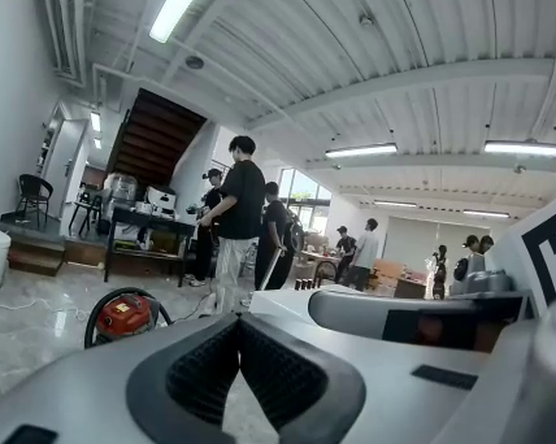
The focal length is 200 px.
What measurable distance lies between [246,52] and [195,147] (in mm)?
2215

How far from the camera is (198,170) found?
3.219 metres

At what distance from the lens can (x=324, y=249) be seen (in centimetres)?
537.8

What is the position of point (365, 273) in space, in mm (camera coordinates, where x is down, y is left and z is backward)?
(942, -1645, -3576)

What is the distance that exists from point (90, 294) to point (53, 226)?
187.7cm

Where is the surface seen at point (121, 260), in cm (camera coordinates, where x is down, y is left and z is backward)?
(53.9, 206.7, -208.8)

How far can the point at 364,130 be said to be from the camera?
2.993m

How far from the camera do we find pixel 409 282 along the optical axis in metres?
2.908

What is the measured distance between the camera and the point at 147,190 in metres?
3.127

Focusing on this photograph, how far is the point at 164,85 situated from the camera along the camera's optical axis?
6.999ft

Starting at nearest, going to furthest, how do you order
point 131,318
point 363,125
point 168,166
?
point 131,318 → point 363,125 → point 168,166

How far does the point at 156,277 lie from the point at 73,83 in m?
3.309

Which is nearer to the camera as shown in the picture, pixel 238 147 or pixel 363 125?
pixel 238 147

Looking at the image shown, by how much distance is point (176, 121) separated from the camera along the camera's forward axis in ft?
9.770

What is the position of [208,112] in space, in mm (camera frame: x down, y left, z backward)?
(-1778, 1055, -2753)

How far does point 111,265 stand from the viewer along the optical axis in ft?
6.464

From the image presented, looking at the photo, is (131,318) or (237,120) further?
(237,120)

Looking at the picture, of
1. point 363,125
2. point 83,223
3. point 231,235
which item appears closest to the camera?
point 231,235

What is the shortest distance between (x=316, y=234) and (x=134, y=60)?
5304 mm

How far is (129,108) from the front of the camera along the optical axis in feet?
8.879

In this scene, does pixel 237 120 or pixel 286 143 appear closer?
pixel 237 120

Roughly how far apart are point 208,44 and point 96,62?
1537 millimetres

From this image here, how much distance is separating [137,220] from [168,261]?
1.060 metres
